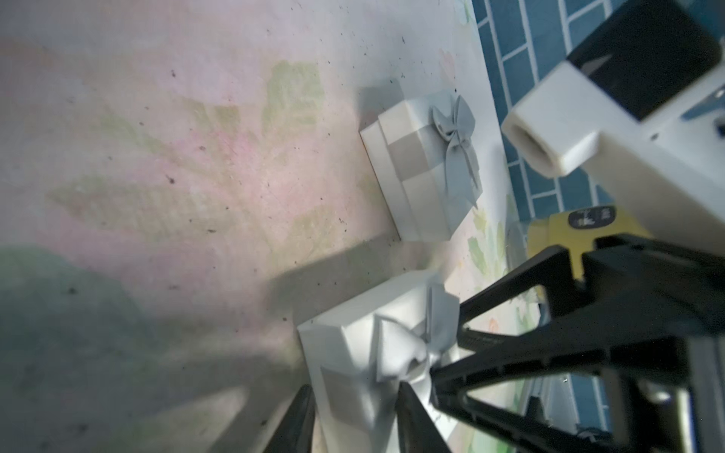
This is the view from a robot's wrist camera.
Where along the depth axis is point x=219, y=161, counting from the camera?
92 mm
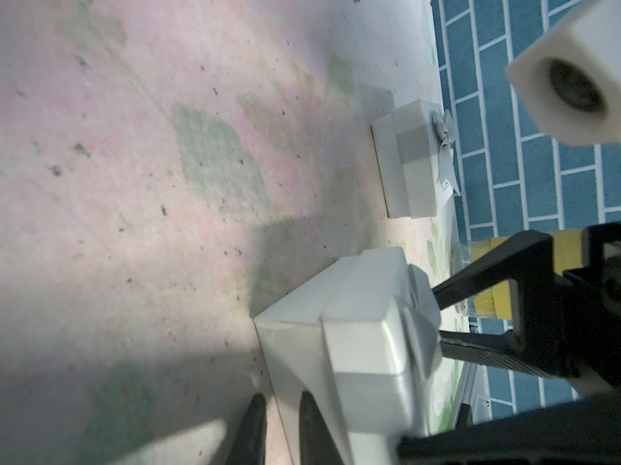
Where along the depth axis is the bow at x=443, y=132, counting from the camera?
206 mm
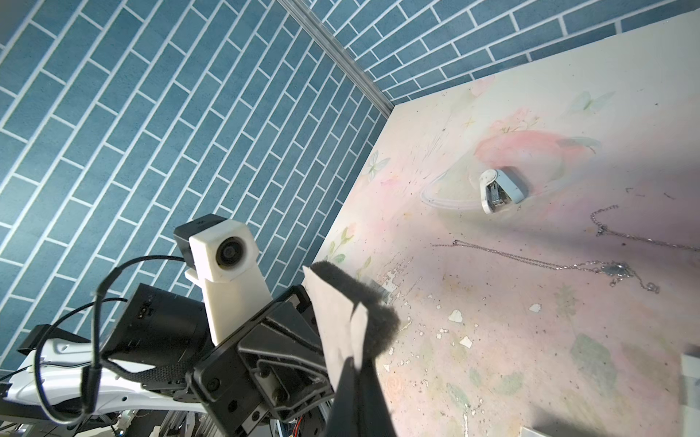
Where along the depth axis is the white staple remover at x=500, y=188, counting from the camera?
373 mm
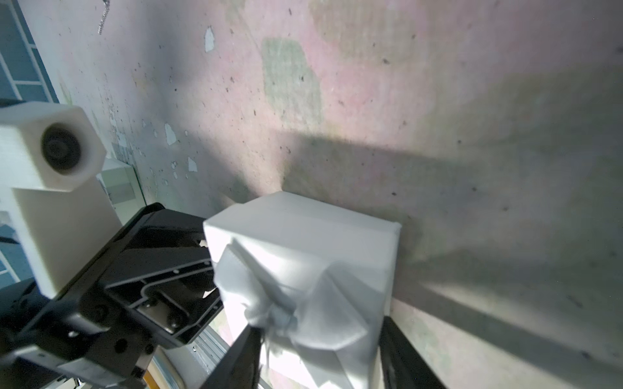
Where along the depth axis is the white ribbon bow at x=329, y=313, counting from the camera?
72 mm
